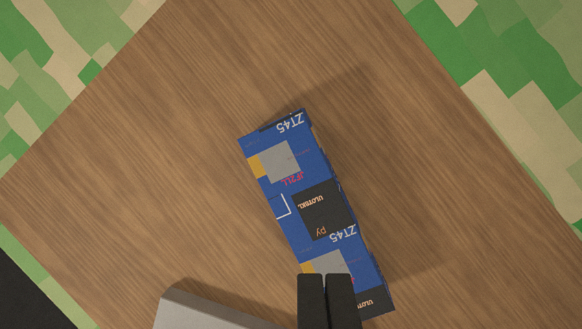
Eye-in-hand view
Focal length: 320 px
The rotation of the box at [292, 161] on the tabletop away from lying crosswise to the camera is 64 deg.
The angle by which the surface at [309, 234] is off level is 0 deg.
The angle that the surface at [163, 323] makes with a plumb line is 90 deg.
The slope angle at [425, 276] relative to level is 0 deg.
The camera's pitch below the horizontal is 78 deg.
